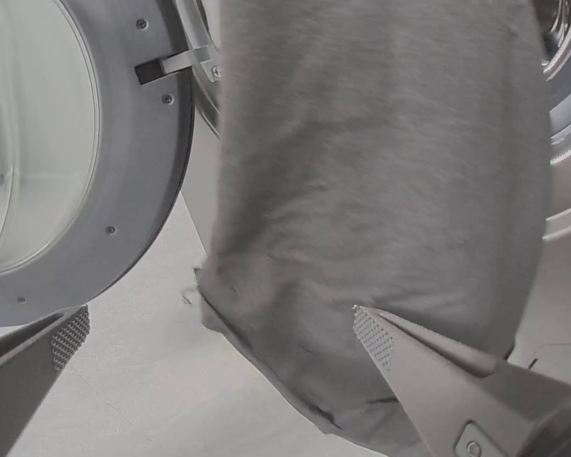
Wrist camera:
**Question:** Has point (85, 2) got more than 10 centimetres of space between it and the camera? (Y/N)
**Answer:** Y

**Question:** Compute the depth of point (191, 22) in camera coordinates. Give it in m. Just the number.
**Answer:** 0.200

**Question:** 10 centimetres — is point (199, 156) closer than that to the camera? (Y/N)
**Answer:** N

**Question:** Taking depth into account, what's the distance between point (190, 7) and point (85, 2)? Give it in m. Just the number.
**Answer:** 0.094

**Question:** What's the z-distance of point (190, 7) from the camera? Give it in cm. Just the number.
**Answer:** 19.2

